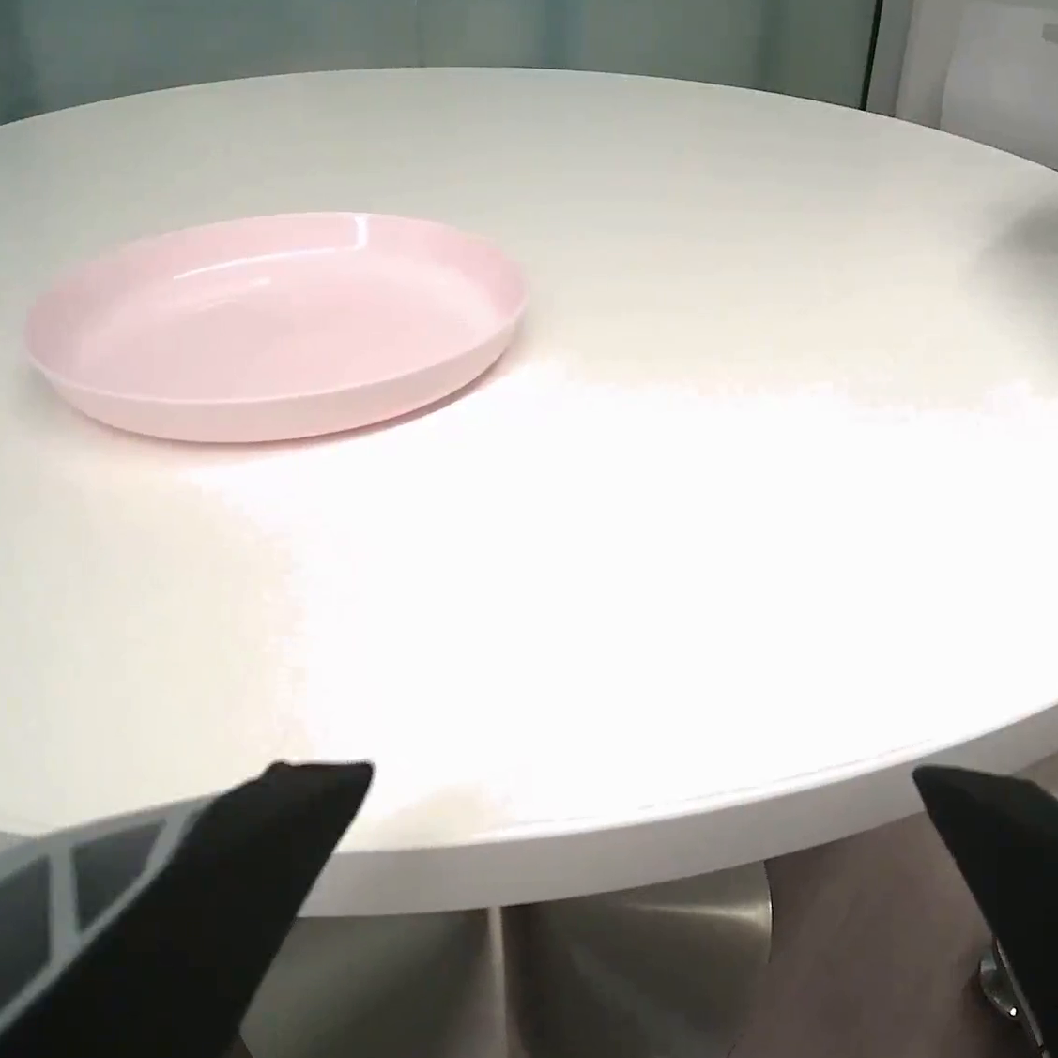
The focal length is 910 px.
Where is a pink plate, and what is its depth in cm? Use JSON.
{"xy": [255, 329], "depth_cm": 34.8}
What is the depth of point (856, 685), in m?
0.21
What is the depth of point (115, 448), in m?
0.28
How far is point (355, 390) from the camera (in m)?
0.28
